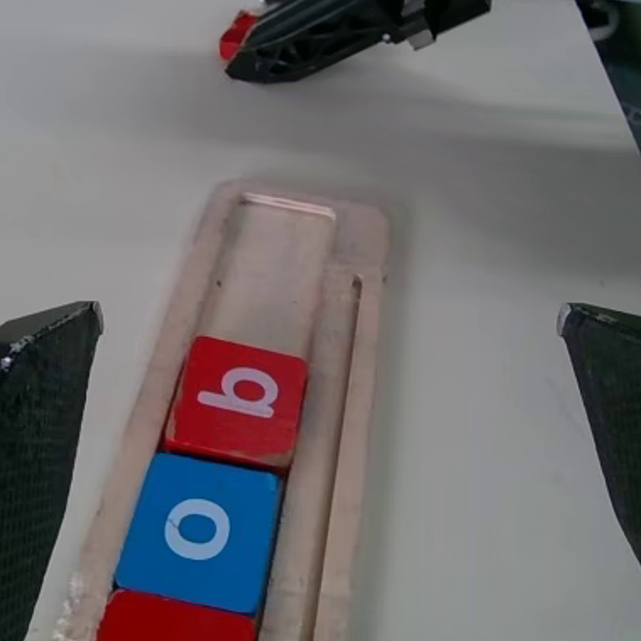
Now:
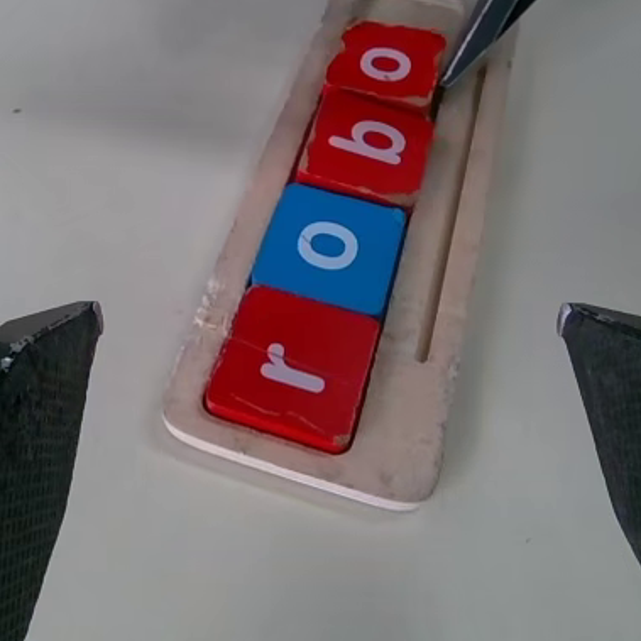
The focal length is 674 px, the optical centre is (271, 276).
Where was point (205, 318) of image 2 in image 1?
[66, 632]
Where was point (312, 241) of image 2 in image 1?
[180, 525]
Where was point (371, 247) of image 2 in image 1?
[244, 526]
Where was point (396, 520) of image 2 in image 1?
out of view
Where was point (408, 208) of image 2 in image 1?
[283, 470]
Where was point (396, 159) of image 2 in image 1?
[269, 412]
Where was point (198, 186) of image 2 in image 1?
hidden
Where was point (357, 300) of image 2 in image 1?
[231, 596]
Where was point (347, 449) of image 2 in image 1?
out of view
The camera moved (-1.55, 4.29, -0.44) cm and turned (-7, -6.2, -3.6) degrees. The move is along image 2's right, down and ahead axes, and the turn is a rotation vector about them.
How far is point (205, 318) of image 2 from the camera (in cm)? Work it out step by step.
In image 1: (66, 632)
Lens distortion: too large to triangulate
Depth by eye: about 14.8 cm
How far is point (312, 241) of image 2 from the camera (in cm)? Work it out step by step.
In image 1: (180, 525)
Lens distortion: small
With the camera's turn undone = (180, 525) rotated by (7, 6.2, 3.6) degrees = (243, 430)
Parallax in y = 430 - 241 = 189 px
Pixels from centre = 430 - 276 = 154 px
Depth = (focal length * move down - pixels from centre * move ahead) / parallax = (674 * 4.29 - 154 * (-0.44)) / 189 = (2891.46 - (-67.76)) / 189 = 2959.22 / 189 = 15.7 cm
